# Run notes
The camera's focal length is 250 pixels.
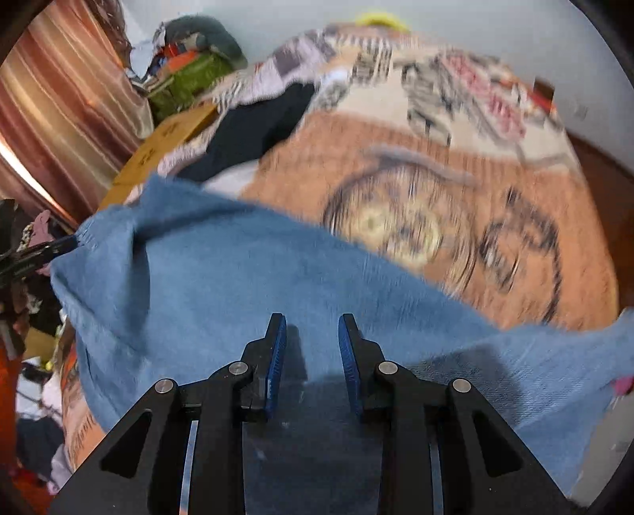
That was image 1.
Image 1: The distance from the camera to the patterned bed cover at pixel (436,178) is 206 millimeters.
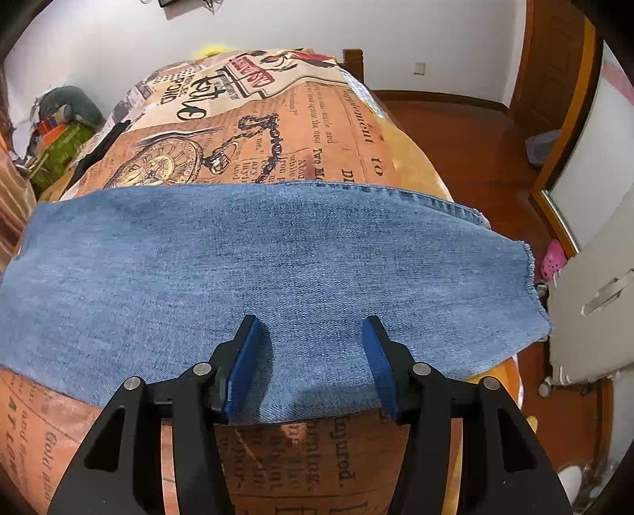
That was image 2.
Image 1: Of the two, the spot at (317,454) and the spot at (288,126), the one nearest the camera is the spot at (317,454).
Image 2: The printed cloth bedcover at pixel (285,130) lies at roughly 236 millimeters from the camera.
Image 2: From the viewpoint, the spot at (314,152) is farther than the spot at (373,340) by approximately 113 millimeters.
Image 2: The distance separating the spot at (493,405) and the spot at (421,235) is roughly 113 millimeters.
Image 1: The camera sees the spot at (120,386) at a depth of 116 millimeters.
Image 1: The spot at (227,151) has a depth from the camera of 328 millimeters.
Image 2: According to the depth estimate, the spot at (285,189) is 154 millimeters from the camera.
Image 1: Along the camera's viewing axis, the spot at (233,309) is 151 millimeters out.
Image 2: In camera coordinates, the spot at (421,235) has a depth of 146 millimeters.
